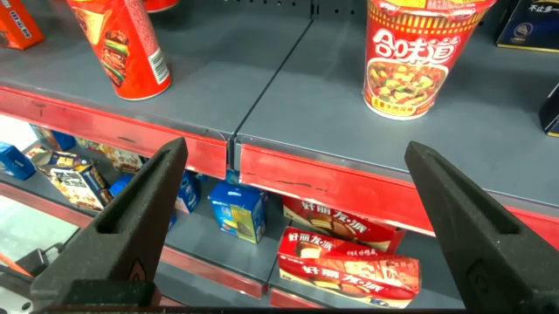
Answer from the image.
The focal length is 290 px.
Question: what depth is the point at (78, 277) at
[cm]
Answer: ~6.3 cm

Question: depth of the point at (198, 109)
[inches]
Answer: ~12.6 in

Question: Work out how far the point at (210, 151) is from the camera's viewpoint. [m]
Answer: ~0.296 m

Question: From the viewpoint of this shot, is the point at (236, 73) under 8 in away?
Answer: No

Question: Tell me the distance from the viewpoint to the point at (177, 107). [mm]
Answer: ~323 mm

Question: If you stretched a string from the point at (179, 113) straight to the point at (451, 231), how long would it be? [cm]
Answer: ~28.8 cm

